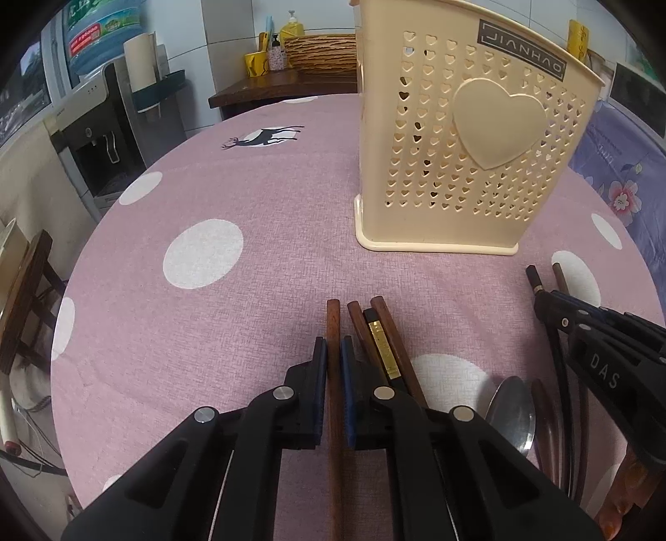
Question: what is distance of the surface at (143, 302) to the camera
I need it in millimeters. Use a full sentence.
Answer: Relative to the camera, the surface at (143, 302) sits at a depth of 148 millimetres.

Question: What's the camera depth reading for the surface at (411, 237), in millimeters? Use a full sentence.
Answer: The distance from the camera to the surface at (411, 237) comes out to 162 millimetres.

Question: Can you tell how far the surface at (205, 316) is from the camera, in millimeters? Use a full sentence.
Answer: As far as I can tell, the surface at (205, 316) is 143 millimetres from the camera.

